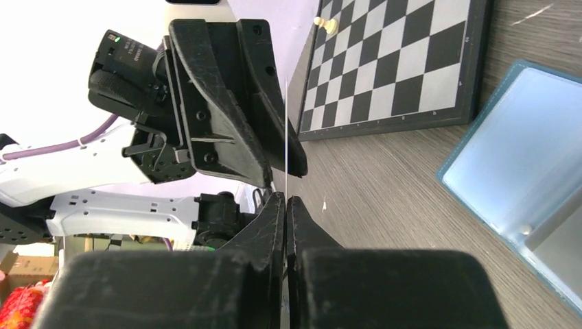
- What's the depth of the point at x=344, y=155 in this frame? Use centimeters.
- 39.6 cm.
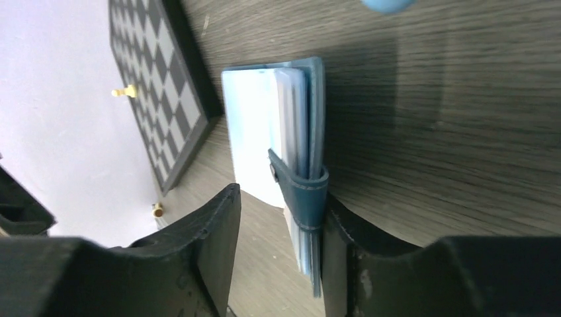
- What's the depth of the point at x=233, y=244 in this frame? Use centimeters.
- 13.4 cm.
